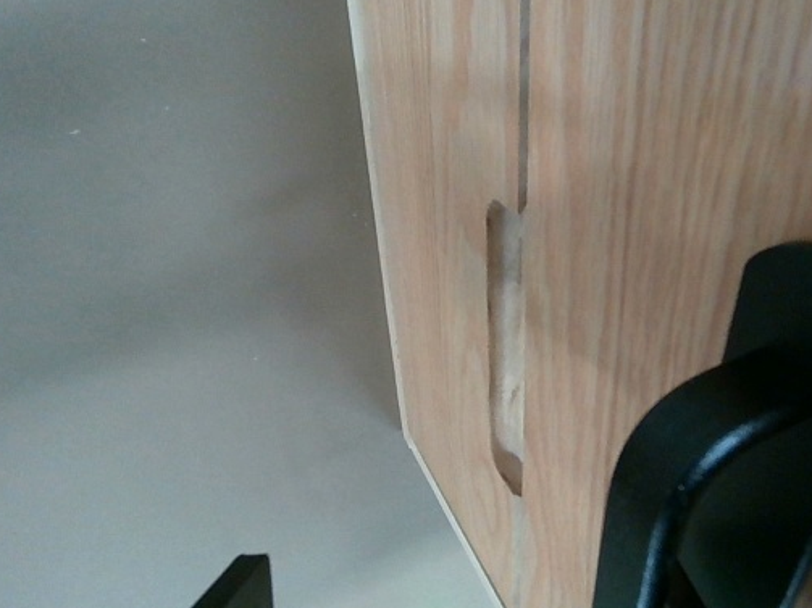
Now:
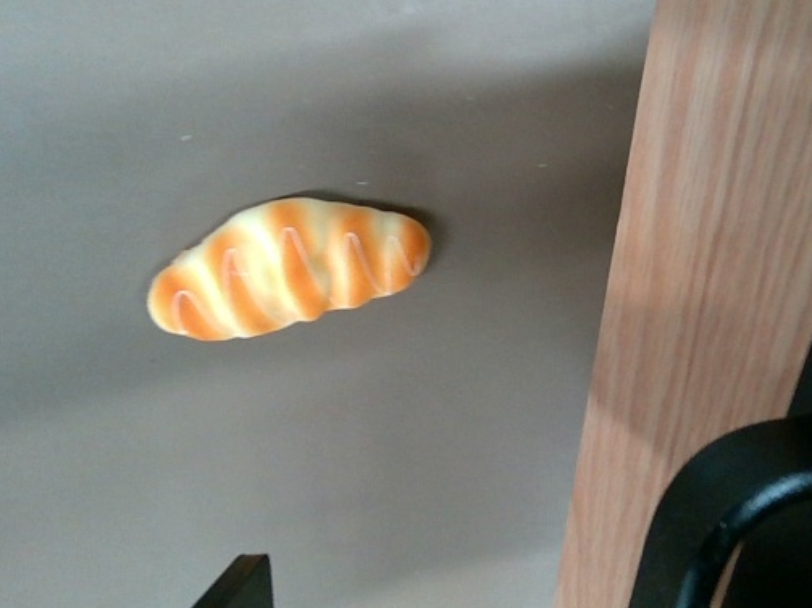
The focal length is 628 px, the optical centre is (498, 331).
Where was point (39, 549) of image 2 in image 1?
out of view
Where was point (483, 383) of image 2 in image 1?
[128, 399]
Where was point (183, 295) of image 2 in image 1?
out of view
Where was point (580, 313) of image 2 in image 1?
[224, 299]
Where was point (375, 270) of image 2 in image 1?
out of view
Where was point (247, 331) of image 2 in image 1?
out of view
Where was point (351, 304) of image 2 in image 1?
out of view
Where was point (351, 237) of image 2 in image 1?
out of view
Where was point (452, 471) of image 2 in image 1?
[137, 497]
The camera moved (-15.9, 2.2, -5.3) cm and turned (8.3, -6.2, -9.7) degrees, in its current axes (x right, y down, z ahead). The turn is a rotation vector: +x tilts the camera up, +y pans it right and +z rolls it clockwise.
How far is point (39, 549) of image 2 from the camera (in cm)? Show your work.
Same point in image 1: out of view, so can't triangulate
Estimated depth ≈ 36.5 cm
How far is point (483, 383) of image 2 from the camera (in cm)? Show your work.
Same point in image 1: (128, 399)
Lens distortion: small
Corrected for the turn = (128, 399) rotated by (-8.3, 6.2, 9.7) degrees = (195, 430)
Parallax in x = 195 - 483 = -288 px
Pixels from centre = 195 - 498 = -303 px
Depth = (focal length · move right - pixels from centre · move ahead) / parallax = (628 · (-15.9) - (-303) · (-5.3)) / (-288) = (-9985.2 - 1605.9) / (-288) = -11591.1 / (-288) = 40.2 cm
